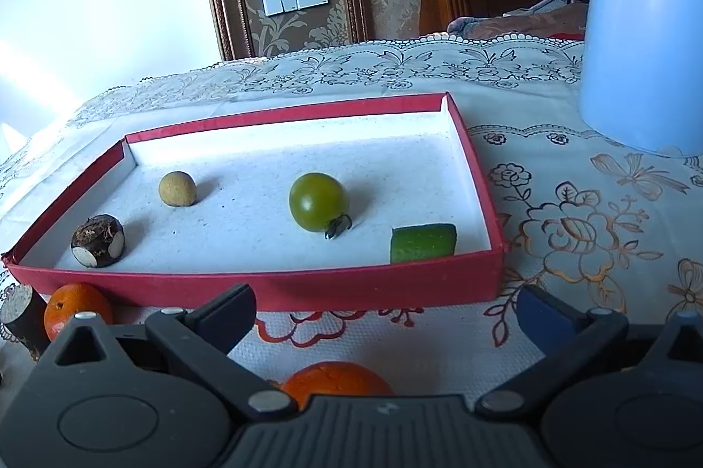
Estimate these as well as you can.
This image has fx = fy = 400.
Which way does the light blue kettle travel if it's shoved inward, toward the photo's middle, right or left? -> left
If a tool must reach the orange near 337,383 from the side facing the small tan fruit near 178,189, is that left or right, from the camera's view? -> left
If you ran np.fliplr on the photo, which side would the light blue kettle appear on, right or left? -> left
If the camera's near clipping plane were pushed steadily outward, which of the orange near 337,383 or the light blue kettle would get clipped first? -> the orange
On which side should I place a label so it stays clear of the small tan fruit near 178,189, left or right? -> right
